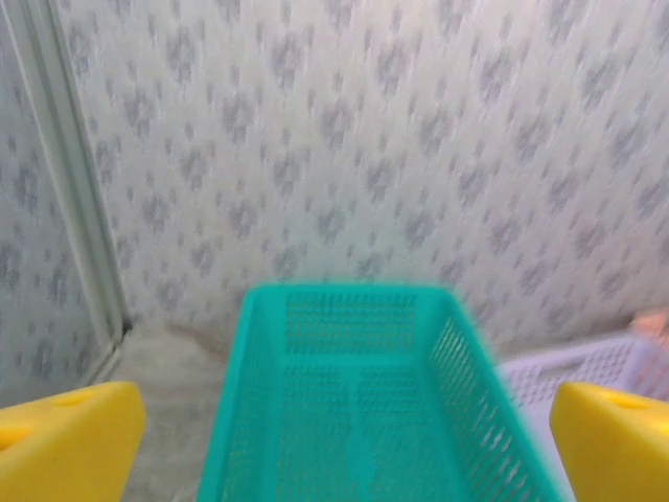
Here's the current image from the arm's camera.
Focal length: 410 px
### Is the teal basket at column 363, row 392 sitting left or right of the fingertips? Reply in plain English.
Horizontally, the teal basket at column 363, row 392 is offset from the gripper to the right.

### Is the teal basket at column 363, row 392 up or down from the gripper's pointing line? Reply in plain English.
For pointing at the teal basket at column 363, row 392, the required vertical shift in the tool frame is down.

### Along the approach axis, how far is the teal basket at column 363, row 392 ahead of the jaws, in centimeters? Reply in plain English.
The gripper's remaining advance to be level with the teal basket at column 363, row 392 is 30.9 cm.

